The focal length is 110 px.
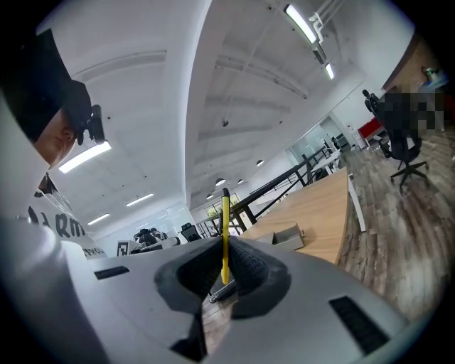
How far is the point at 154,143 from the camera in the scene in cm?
281.4

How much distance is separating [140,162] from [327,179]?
4713mm

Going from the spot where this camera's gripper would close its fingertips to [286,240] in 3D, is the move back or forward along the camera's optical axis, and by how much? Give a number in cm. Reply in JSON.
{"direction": "forward", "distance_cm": 27.0}

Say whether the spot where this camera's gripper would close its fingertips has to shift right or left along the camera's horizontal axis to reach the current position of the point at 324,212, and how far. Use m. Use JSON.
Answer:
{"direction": "right", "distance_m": 0.519}

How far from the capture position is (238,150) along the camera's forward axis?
6.074 metres

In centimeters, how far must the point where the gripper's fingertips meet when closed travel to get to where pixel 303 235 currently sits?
49.8

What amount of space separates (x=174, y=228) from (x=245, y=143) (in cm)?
589.6

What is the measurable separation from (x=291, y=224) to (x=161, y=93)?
9.862 feet

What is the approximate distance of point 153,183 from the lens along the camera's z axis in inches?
179.58

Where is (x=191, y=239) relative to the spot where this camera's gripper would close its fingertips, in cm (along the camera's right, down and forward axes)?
(-111.9, 176.8, 300.1)

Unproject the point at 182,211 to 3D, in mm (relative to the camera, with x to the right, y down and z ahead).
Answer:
(-2219, 1420, 5036)

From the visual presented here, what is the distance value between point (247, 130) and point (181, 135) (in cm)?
405.2

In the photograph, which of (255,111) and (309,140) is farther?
(309,140)

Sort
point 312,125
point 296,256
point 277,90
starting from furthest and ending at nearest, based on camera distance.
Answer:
point 312,125 → point 277,90 → point 296,256

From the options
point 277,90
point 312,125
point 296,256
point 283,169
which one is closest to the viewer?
point 296,256

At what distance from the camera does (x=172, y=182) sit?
17.599ft

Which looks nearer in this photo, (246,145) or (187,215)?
(187,215)

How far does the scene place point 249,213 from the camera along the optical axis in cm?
121.6

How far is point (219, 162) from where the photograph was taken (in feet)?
19.727

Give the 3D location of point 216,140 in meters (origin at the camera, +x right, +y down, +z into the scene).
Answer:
(-0.446, -1.848, 4.432)

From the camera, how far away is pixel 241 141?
5.565 metres

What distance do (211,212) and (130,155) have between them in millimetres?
6499

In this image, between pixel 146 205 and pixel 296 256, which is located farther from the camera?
pixel 146 205

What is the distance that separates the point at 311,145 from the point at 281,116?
8.139 feet

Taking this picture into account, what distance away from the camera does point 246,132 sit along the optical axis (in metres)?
4.866

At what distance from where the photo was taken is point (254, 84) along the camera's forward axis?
2.497 m

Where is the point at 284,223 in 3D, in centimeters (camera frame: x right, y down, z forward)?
(39.0, 27.3, 64.5)
